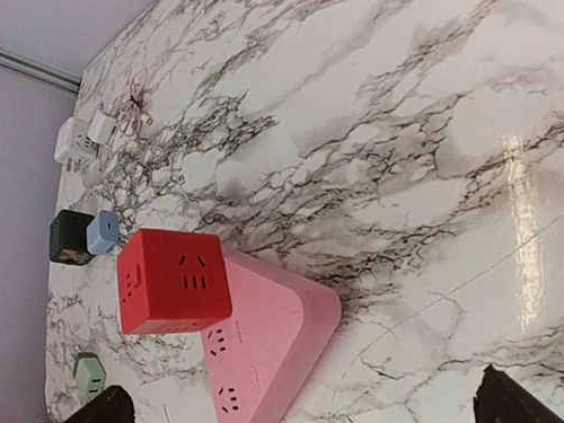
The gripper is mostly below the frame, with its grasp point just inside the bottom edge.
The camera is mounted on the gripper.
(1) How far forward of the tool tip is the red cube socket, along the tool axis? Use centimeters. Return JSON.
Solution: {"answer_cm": 13.0}
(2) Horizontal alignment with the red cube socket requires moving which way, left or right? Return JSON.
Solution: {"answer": "left"}
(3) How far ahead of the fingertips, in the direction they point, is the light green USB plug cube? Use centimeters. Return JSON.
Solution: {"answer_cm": 21.6}
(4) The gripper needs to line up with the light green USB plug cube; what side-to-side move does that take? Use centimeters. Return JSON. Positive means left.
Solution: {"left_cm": 24.9}
